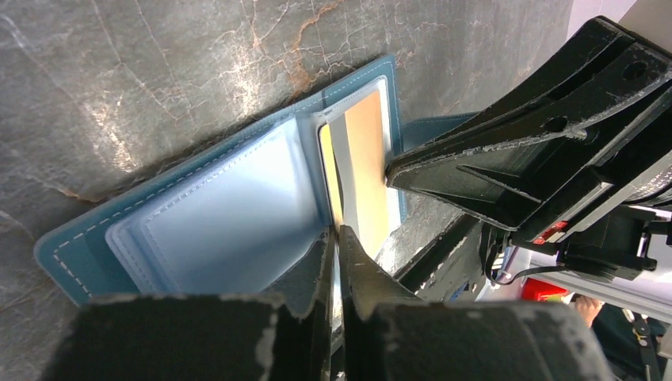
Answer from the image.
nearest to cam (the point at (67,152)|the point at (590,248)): the point at (67,152)
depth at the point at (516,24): 34 centimetres
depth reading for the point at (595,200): 17 centimetres
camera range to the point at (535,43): 41 centimetres
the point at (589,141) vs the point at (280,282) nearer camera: the point at (280,282)
